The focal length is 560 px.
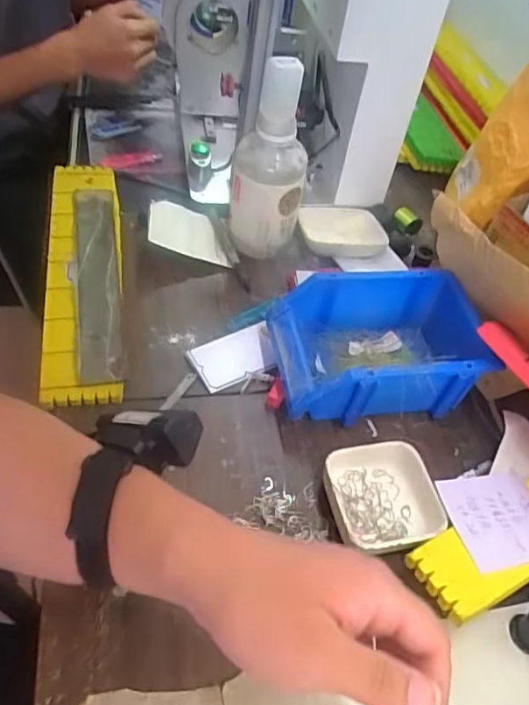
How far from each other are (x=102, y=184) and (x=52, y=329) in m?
0.24

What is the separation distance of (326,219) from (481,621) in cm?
47.7

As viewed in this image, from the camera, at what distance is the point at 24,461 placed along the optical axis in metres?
0.33

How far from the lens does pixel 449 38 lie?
0.70 metres

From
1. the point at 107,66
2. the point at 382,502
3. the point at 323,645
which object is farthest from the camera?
the point at 107,66

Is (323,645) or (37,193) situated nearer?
(323,645)

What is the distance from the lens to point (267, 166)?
0.58 m

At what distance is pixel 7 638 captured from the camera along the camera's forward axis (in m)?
0.49

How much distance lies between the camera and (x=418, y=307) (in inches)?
22.22

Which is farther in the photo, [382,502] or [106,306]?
[106,306]

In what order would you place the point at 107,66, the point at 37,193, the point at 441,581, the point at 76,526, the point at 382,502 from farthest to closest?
the point at 37,193 > the point at 107,66 > the point at 382,502 > the point at 441,581 > the point at 76,526

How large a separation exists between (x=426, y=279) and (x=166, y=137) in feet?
1.56

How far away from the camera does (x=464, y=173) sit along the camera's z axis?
0.65 meters

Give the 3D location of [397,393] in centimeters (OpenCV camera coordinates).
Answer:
(11.0, 3.4, 46.6)

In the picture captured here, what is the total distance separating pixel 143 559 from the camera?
0.913 ft

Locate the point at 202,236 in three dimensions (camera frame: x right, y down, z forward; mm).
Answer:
(-71, -133, 640)

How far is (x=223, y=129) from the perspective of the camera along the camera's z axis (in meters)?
0.80

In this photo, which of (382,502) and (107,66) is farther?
(107,66)

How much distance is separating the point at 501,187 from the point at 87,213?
0.45 m

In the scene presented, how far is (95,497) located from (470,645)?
0.28m

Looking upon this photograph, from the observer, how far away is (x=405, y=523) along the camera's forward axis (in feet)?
1.48

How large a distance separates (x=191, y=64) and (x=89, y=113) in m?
0.19

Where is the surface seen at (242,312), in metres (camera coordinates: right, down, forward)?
(-0.023, -0.042, 0.578)
